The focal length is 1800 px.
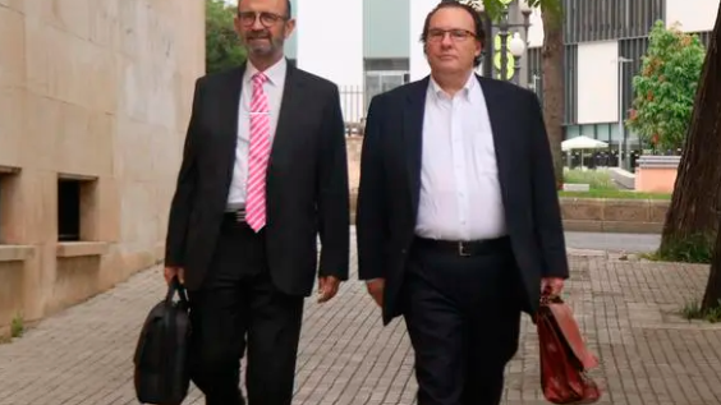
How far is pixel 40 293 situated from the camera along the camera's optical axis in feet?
43.1

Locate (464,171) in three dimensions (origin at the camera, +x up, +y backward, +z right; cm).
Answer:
(11, -641, 37)

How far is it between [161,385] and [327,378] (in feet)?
12.7

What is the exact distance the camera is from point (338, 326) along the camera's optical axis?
44.2ft

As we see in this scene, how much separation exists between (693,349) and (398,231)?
6.24m

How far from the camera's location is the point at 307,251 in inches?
275

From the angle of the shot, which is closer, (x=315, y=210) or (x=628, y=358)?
(x=315, y=210)

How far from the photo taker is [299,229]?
695 cm

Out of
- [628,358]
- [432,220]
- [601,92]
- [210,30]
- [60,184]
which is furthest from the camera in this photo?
[601,92]

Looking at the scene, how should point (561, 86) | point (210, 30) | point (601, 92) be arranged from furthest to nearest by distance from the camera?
point (601, 92), point (210, 30), point (561, 86)

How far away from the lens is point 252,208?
22.8 feet

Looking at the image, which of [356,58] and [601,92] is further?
[601,92]

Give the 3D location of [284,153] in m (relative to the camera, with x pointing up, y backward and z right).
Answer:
(0.19, -6.98, -0.30)

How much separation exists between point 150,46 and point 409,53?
130 ft

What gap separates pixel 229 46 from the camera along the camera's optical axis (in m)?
56.2

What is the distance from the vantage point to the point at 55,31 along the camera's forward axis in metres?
13.3

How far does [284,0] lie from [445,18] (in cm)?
78

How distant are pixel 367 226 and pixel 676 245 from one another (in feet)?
43.5

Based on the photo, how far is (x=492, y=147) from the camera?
6.43m

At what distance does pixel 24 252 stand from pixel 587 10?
218ft

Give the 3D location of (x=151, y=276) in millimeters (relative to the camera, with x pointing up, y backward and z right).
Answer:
(-674, -16335, -1900)

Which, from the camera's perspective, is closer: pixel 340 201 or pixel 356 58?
pixel 340 201

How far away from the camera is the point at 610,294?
53.1ft
